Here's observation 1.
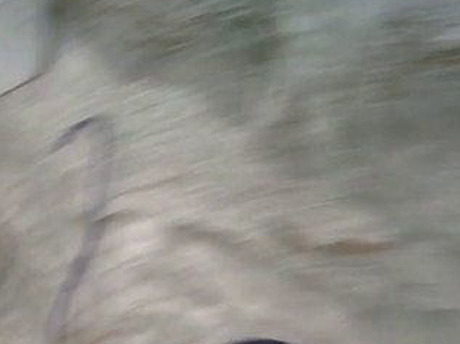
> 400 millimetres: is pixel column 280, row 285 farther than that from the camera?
No.
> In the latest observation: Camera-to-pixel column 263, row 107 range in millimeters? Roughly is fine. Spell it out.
One hundred ninety-nine millimetres.
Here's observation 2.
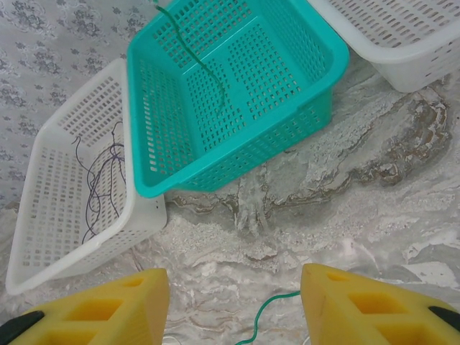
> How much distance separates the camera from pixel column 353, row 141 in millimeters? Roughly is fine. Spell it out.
Three hundred sixteen millimetres.
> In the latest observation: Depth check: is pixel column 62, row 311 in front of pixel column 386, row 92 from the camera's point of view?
Yes.
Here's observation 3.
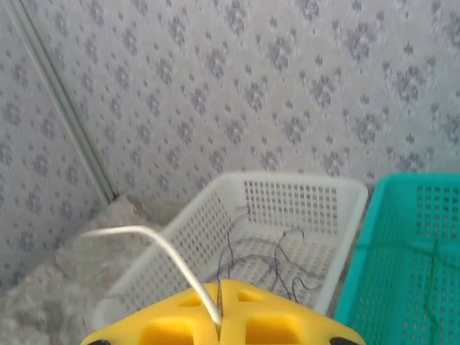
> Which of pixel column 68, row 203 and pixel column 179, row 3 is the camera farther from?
Pixel column 68, row 203.
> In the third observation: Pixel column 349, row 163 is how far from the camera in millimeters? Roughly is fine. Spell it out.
Five hundred eighty-four millimetres.
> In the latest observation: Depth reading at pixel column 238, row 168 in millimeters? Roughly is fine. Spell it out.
Seven hundred two millimetres.
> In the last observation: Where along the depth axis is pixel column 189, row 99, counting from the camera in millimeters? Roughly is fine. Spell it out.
Six hundred sixty-seven millimetres.
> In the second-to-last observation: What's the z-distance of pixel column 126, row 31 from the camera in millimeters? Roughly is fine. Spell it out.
Five hundred twenty-one millimetres.
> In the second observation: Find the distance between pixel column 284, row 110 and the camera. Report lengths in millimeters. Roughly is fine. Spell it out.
Two hundred fifty-three millimetres.
